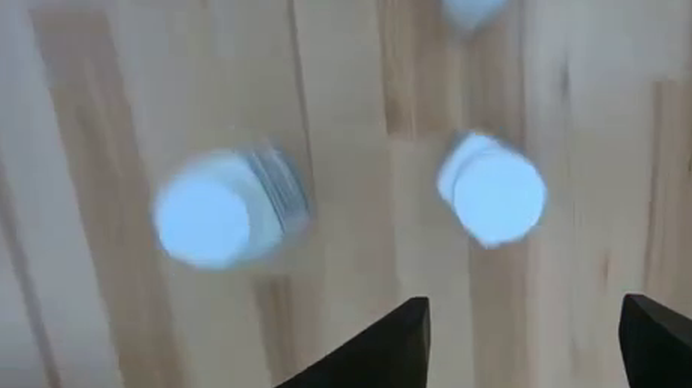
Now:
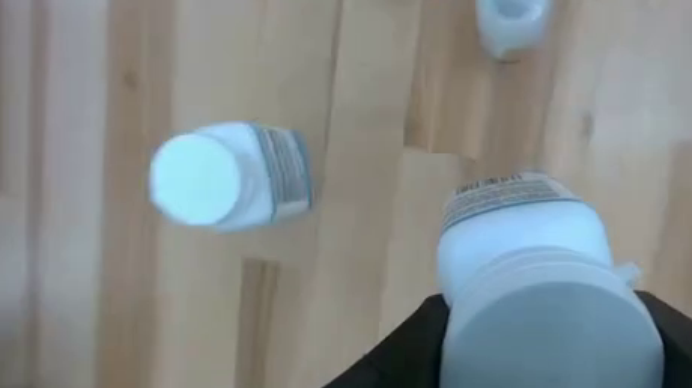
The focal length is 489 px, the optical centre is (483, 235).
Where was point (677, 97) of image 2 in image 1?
[646, 35]
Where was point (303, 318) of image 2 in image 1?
[325, 321]
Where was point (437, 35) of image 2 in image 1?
[398, 15]
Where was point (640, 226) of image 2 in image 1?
[630, 167]
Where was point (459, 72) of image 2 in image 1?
[429, 50]
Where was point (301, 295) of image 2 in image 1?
[318, 300]
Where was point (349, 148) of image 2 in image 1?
[334, 147]
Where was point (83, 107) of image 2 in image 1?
[43, 160]
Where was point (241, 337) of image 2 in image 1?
[268, 352]
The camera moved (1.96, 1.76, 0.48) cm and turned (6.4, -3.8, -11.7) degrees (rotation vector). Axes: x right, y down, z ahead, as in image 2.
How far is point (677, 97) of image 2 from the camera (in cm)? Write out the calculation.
In image 1: (646, 35)
Lens distortion: small
Corrected for the turn = (646, 35) rotated by (-6.4, 3.8, 11.7) degrees = (708, 131)
Disparity in y = 131 - 97 = 34 px
Pixels from centre = 131 - 235 = -104 px
Depth = (focal length * move down - pixels from centre * move ahead) / disparity = (489 * 1.76 - (-104) * 0.48) / 34 = (860.64 - (-49.92)) / 34 = 910.56 / 34 = 26.8 cm
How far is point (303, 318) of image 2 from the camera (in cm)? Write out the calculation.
In image 1: (325, 321)
Lens distortion: small
Corrected for the turn = (325, 321) rotated by (-6.4, 3.8, 11.7) degrees = (337, 345)
Disparity in x = 337 - 303 = 34 px
Pixels from centre = 337 - 483 = -146 px
Depth = (focal length * move right - pixels from centre * move ahead) / disparity = (489 * 1.96 - (-146) * 0.48) / 34 = (958.44 - (-70.08)) / 34 = 1028.52 / 34 = 30.3 cm
